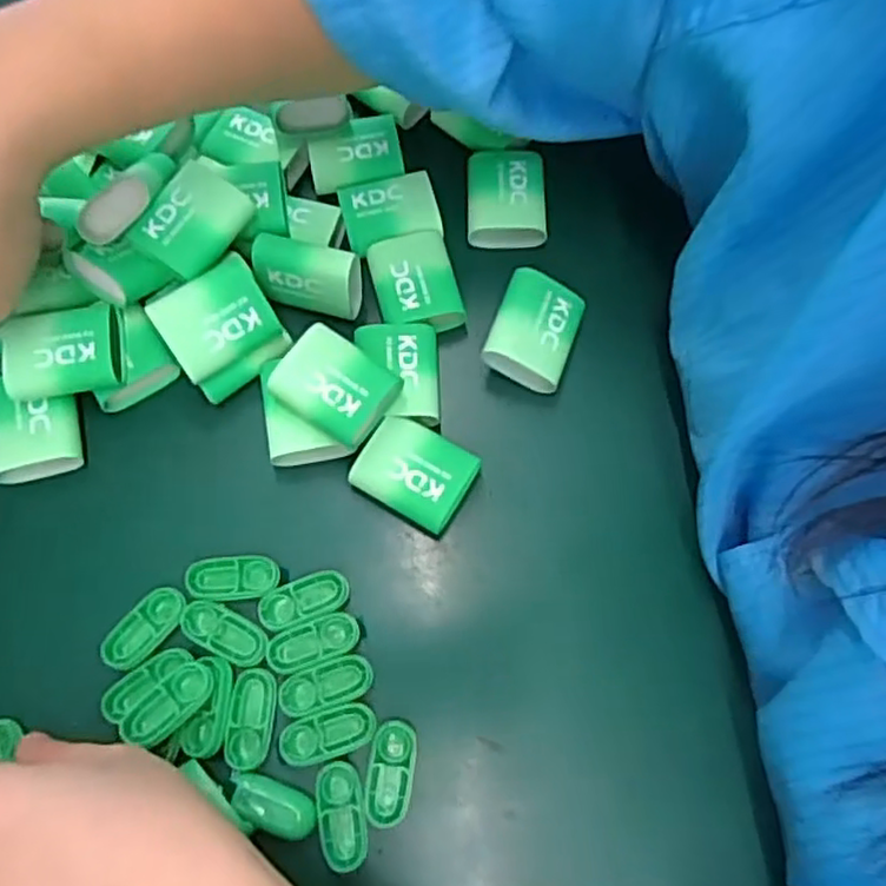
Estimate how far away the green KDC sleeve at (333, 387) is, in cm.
30.4
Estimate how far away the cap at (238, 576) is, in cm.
29.5
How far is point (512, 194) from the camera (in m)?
0.341
